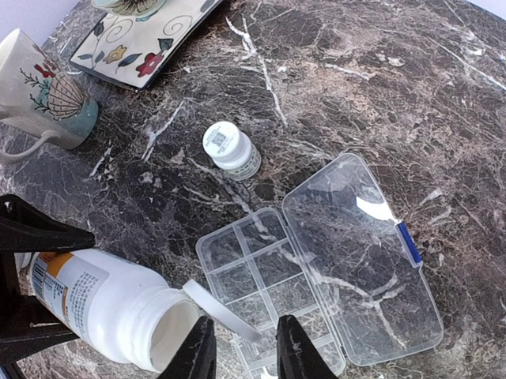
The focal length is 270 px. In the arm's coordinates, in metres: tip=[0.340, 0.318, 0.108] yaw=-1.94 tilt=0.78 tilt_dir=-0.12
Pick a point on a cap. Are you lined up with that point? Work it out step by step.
Cap: at (217, 308)
Where the gripper would land if lowered vertically: (246, 327)
Error right in the picture ≈ -0.008 m
Error up in the picture ≈ 0.008 m
Picture right, in the arm's axes = (cos(yaw), sin(yaw)) = (cos(-1.94), sin(-1.94)) = (-0.361, -0.933)
Picture up, in the arm's axes = (-sin(yaw), cos(yaw)) = (0.933, -0.361)
Move = error right × picture right + error up × picture up = -0.008 × (-0.361, -0.933) + 0.008 × (0.933, -0.361) = (0.010, 0.005) m
New position = tip + move = (0.340, 0.318) + (0.010, 0.005) = (0.350, 0.323) m
Length of the move = √(0.010² + 0.005²) = 0.011 m
Lined up (within 0.02 m)? 0.011 < 0.02, so yes
